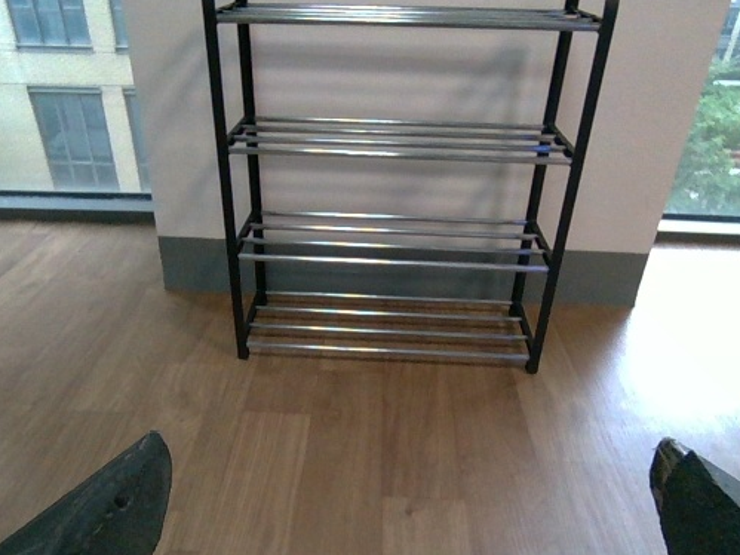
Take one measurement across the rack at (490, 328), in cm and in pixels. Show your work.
Physical size ~ 47.0 cm
Edge pixels: (218, 168), (582, 168)
Apparent size = 582 - 218 = 364 px
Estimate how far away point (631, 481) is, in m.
0.74
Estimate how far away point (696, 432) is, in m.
0.81
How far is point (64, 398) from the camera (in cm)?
87.3
